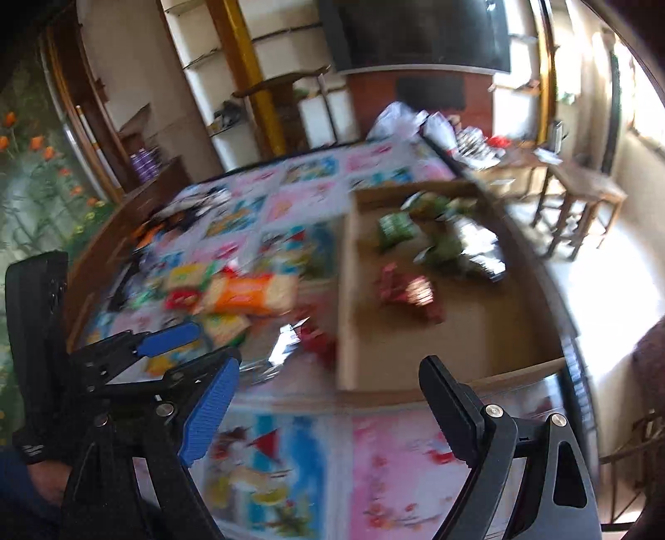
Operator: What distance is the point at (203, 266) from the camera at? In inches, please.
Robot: Its depth is about 14.6 in.
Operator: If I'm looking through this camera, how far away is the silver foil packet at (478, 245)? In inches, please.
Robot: Approximately 9.3 in.
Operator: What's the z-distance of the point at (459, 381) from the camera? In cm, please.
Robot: It's about 19.7 cm away.
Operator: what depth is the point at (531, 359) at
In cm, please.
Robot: The point at (531, 359) sits about 18.2 cm away.
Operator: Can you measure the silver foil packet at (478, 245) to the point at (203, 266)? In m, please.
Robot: Roughly 0.383 m.
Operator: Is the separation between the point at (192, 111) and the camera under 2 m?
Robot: yes
